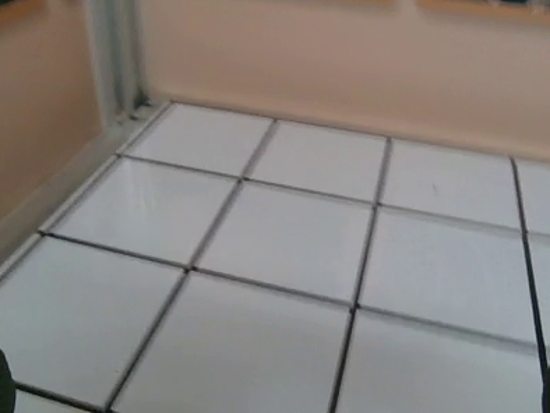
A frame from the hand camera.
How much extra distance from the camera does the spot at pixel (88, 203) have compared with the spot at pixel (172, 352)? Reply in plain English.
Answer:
96 mm, approximately.
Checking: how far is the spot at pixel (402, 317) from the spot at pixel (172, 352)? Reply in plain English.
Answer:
Straight line: 125 mm.
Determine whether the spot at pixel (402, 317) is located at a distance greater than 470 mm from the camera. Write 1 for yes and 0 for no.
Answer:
0
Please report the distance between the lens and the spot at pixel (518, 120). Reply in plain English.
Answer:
Maybe 462 mm.
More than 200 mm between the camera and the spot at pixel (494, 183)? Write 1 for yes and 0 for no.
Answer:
1
